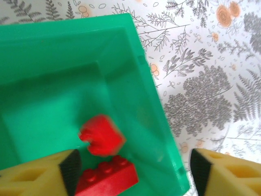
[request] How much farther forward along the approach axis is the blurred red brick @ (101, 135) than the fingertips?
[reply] 3.9 cm.
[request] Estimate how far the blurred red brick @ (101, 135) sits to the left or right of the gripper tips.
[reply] Left by 2.8 cm.
